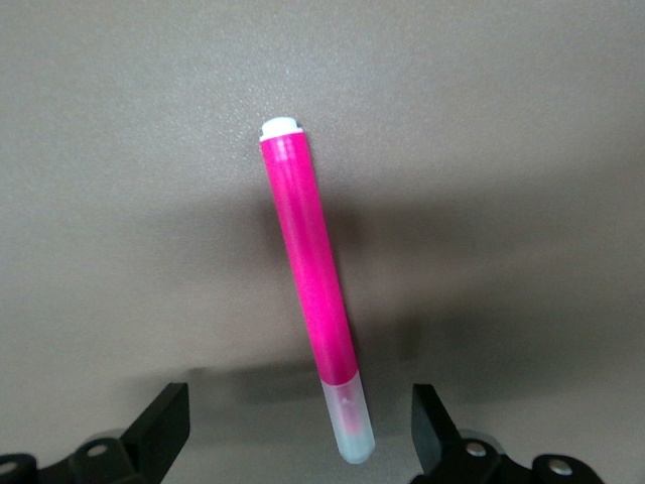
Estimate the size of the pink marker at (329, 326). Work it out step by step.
Physical size ≈ 13.8 cm
Opposite edges: (277, 118), (363, 461)
Size in pixels = √((363 - 277)² + (461 - 118)²) = 354 px
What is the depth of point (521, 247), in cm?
14.5
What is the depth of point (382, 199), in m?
0.141
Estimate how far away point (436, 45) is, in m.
0.128
